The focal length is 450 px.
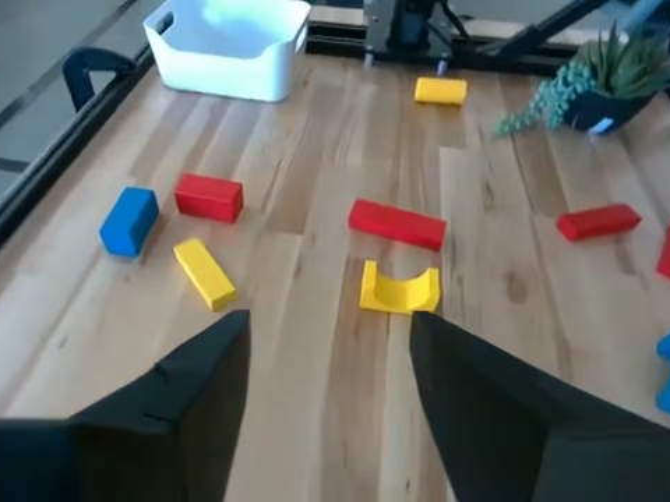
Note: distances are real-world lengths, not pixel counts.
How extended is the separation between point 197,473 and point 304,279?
345 millimetres

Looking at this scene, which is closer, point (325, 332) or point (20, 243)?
point (325, 332)

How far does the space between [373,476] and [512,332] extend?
0.17m

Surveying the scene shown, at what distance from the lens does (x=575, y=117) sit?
581 mm

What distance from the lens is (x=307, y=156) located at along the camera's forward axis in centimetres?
52.5

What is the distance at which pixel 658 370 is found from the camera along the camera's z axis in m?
0.38

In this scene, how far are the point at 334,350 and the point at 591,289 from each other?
24.3cm

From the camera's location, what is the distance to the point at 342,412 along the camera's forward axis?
1.079ft

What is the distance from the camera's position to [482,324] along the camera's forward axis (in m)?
0.39

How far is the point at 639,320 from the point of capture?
0.41 meters

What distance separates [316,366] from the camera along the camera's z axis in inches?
13.81

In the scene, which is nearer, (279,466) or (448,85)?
(279,466)

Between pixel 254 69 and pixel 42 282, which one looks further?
pixel 254 69

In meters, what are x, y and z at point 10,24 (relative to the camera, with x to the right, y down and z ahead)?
(-2.034, -1.425, 2.659)

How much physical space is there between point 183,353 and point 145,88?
2.039 feet

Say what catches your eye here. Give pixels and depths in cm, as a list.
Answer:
- red block [208, 197]: 42.6 cm

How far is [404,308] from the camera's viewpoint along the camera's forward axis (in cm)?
38.7

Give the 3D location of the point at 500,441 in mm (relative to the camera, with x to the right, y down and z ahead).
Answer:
(26, 30, 73)
